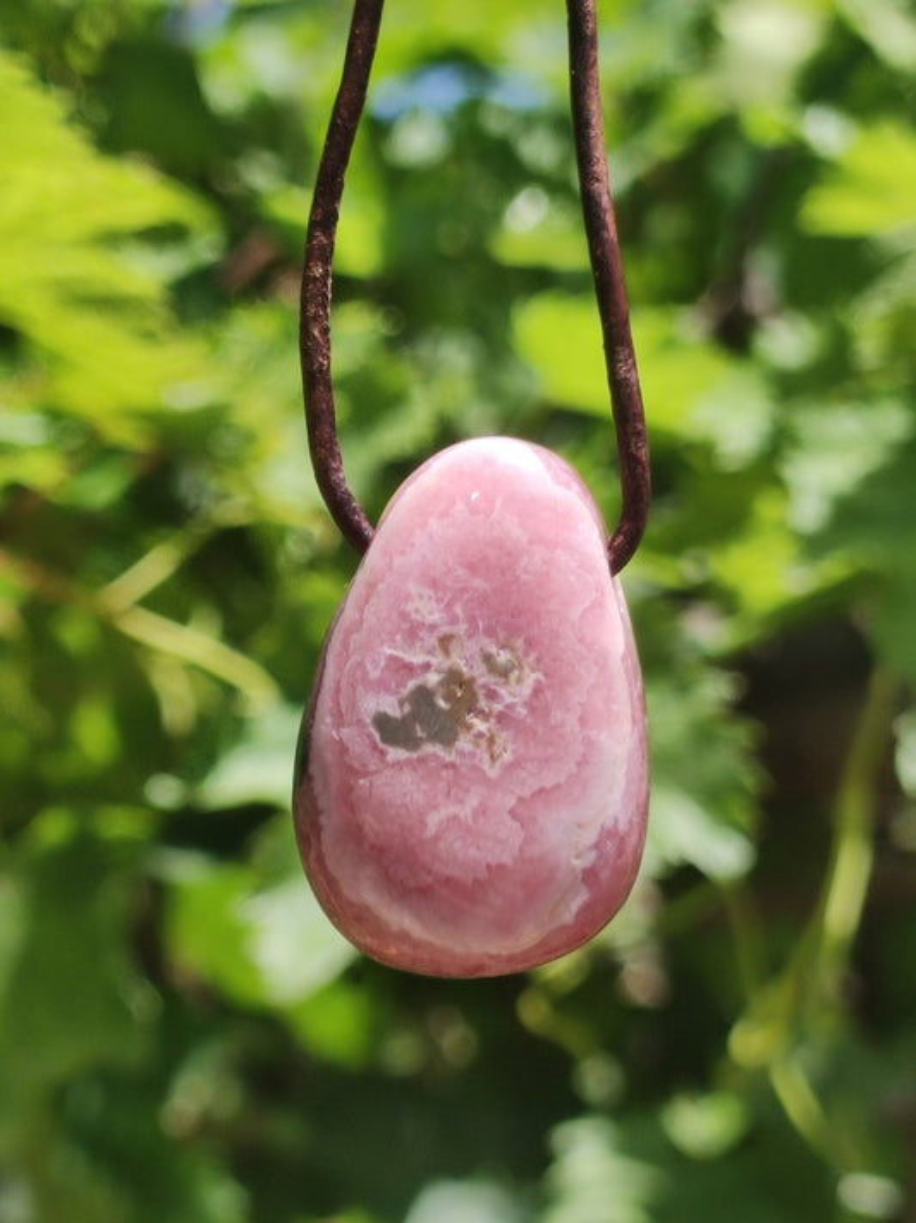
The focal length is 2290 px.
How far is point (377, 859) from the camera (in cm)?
13.5
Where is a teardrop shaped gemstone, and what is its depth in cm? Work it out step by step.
Pixel: (475, 722)
Edges: (454, 974), (500, 438)
Span in pixels = sqrt((500 - 454)**2 + (974 - 438)**2) = 538 px
Actual span ~ 3.2 cm
Distance = focal length * actual span / span in pixels = 2290 * 3.2 / 538 = 13.6 cm
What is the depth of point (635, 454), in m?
0.136
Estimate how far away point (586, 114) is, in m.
0.132
